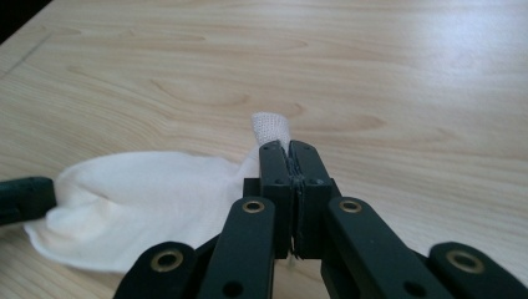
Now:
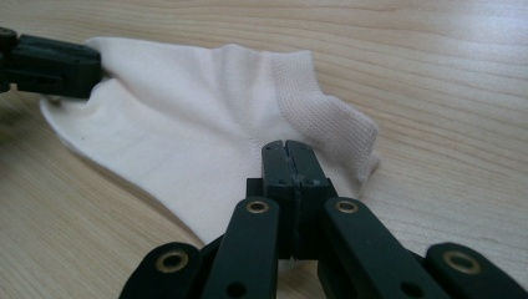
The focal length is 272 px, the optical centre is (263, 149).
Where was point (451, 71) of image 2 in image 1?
out of view
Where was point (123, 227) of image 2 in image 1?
out of view
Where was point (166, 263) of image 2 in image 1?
on the gripper
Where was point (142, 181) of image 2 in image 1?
out of view
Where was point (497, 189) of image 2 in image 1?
out of view
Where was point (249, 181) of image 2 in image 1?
on the gripper
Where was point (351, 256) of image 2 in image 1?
on the gripper
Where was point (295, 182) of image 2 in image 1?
on the gripper
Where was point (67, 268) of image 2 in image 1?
out of view
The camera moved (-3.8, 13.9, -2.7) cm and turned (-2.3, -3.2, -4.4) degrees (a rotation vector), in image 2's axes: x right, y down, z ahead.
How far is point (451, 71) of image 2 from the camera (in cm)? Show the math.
In image 1: out of view, so can't triangulate
Depth by eye ~ 12.3 cm
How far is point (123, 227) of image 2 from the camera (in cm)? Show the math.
In image 1: out of view, so can't triangulate
Depth by eye ~ 12.3 cm
